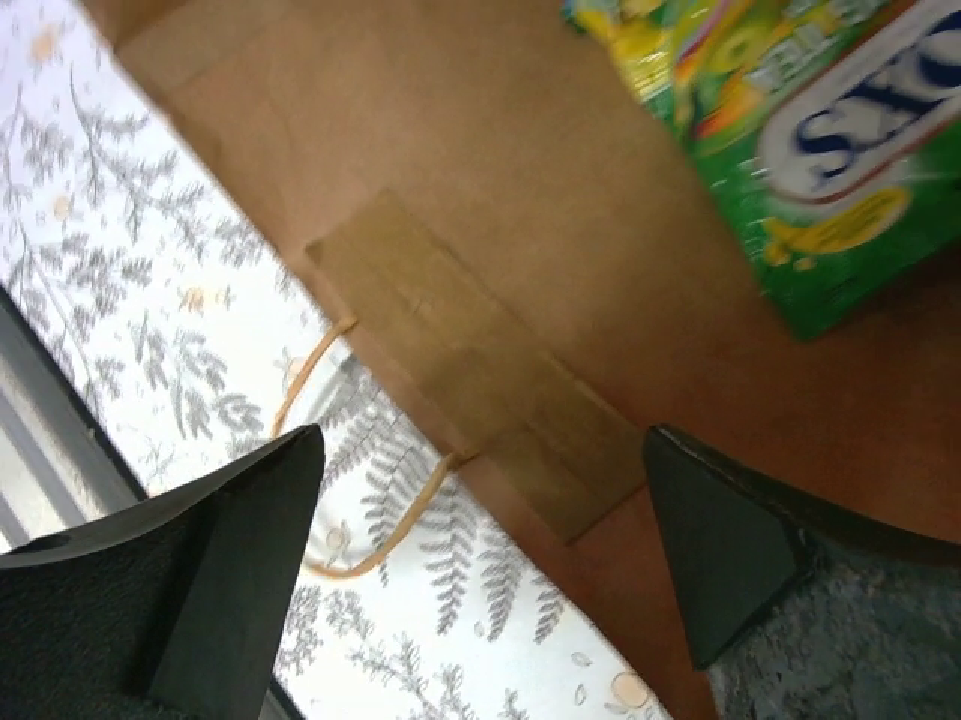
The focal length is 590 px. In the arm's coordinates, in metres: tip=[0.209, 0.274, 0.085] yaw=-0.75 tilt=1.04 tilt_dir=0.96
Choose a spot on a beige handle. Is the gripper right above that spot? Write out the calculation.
Beige handle: at (452, 461)
Going straight down, the gripper lands at: (531, 445)
Error right in the picture ≈ -0.031 m
Error up in the picture ≈ -0.006 m
Picture right, in the arm's axes = (cos(yaw), sin(yaw)) = (cos(-0.75), sin(-0.75)) = (0.732, -0.682)
Picture up, in the arm's axes = (-sin(yaw), cos(yaw)) = (0.682, 0.732)
Move = error right · picture right + error up · picture up = -0.031 · (0.732, -0.682) + (-0.006) · (0.682, 0.732) = (-0.027, 0.017) m
Target = tip + move = (0.209, 0.274) + (-0.027, 0.017) = (0.182, 0.291) m
Length of the move = √((-0.027)² + 0.017²) = 0.032 m
Lined up (within 0.02 m)? 0.032 ≥ 0.02, so no
